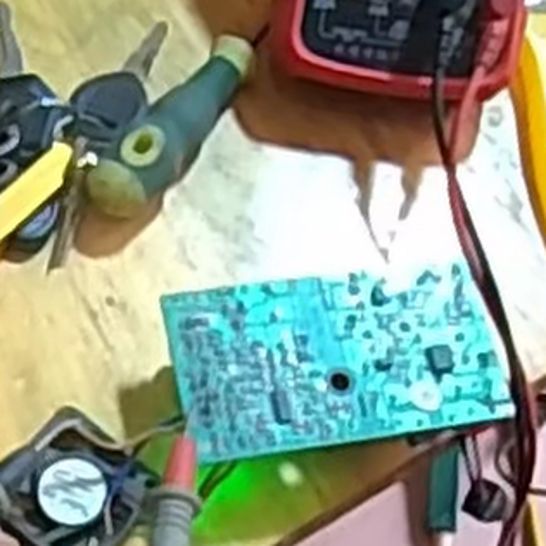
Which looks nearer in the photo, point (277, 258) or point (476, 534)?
point (277, 258)

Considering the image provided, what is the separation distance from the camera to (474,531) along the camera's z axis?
0.980 metres

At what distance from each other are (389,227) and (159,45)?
108 mm

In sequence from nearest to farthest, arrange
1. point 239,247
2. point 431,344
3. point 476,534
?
point 431,344 → point 239,247 → point 476,534

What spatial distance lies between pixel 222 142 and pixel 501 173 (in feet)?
0.335

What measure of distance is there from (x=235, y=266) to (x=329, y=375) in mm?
66

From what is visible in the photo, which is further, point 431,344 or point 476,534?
point 476,534

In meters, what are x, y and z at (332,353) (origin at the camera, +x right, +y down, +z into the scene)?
(0.018, 0.024, 0.408)

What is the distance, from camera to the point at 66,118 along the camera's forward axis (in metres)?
0.456

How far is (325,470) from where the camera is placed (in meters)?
0.421

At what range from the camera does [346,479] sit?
422 mm

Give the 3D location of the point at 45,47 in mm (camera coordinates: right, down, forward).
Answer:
(-82, -82, 477)

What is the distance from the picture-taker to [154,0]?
496mm

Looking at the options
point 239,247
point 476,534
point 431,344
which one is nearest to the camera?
point 431,344

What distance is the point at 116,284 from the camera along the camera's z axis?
0.440 m

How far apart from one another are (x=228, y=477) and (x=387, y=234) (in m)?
0.108

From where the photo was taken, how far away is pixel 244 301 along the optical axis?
0.409 m

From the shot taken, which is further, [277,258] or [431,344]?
[277,258]

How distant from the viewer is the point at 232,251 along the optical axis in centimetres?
45.6

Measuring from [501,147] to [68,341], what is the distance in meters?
0.176

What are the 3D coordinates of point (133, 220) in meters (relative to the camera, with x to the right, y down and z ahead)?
(-0.047, -0.018, 0.447)

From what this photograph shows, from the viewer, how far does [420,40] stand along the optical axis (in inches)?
18.16
